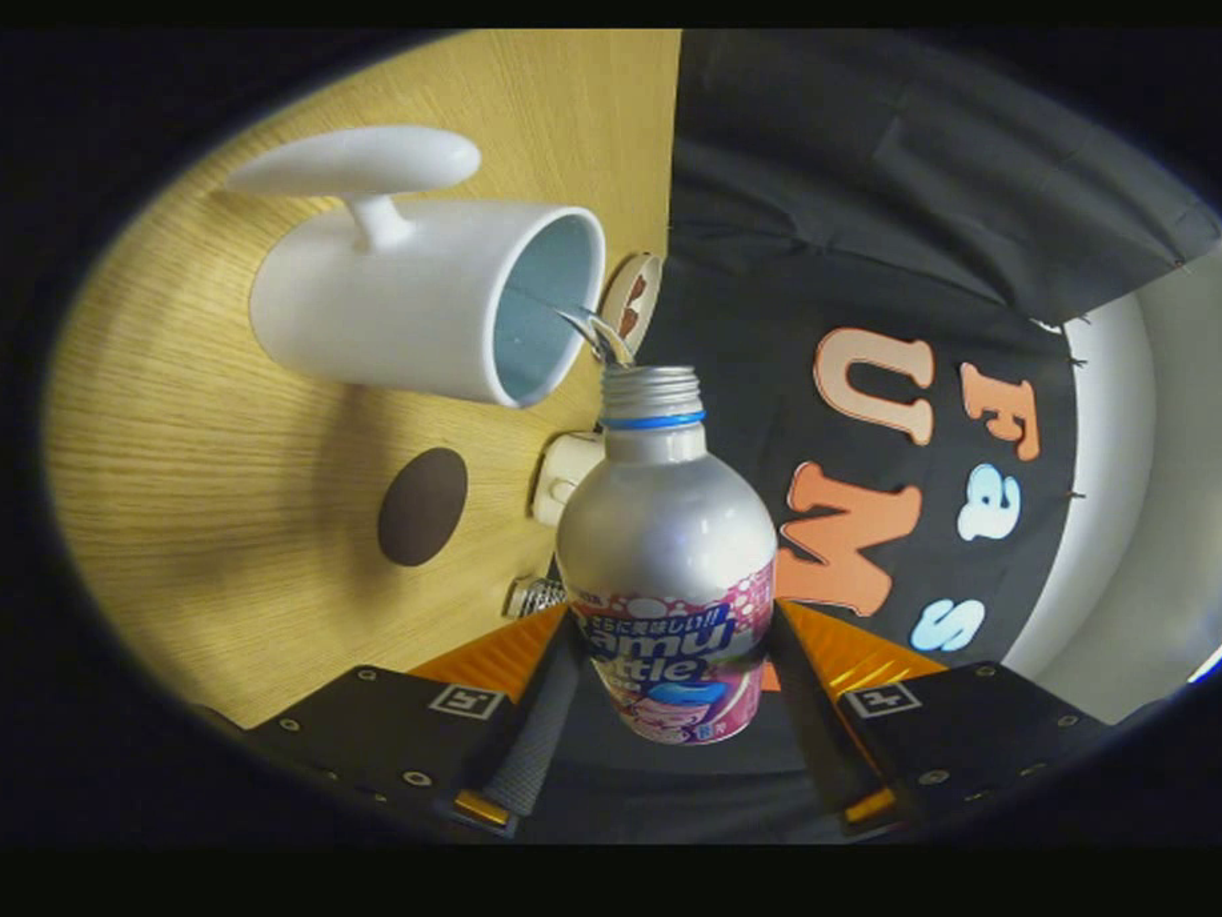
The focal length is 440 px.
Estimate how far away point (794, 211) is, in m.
0.741
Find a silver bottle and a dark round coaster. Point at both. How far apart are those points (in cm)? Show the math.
Silver bottle: at (666, 544), depth: about 10.3 cm
Dark round coaster: at (423, 505), depth: about 26.0 cm
Offset across the image: about 16.4 cm
Depth offset = 26.0 - 10.3 = 15.7 cm
Distance = sqrt(offset across the image^2 + depth offset^2) = sqrt(16.4^2 + 15.7^2) = 22.7 cm
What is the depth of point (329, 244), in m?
0.083
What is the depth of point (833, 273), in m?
0.801
